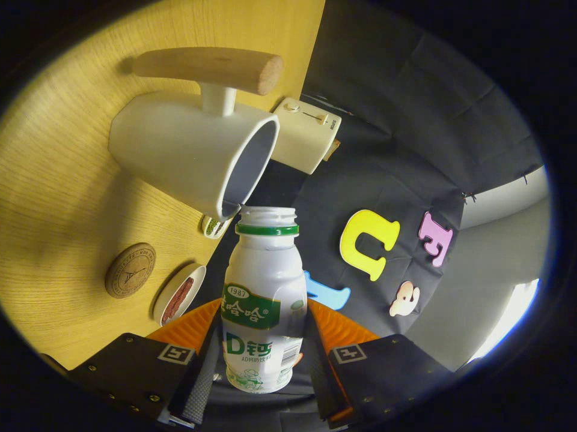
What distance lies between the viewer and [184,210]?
301mm

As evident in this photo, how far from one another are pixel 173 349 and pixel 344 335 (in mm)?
90

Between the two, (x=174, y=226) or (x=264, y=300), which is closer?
(x=264, y=300)

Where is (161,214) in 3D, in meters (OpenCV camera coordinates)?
(-0.177, -0.004, 0.236)

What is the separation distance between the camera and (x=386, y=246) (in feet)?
2.623

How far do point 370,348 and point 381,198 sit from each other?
0.858 meters

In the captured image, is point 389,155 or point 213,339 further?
point 389,155

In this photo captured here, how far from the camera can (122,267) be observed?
0.175 m

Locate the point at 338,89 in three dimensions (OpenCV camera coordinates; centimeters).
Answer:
(25.5, -67.6, 71.5)

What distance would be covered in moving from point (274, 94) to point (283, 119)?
0.240 feet

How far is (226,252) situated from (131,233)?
1.788ft

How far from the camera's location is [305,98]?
837mm

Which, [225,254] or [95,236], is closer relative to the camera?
[95,236]

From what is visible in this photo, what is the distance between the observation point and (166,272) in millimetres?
340

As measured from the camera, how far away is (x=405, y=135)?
817 millimetres

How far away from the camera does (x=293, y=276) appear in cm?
10.7

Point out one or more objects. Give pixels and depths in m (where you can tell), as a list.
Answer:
- coaster (131,270)
- bottle (264,300): 0.096 m
- cup (189,150): 0.089 m
- table (51,180)
- small dish (179,294)

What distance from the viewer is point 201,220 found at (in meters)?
0.393
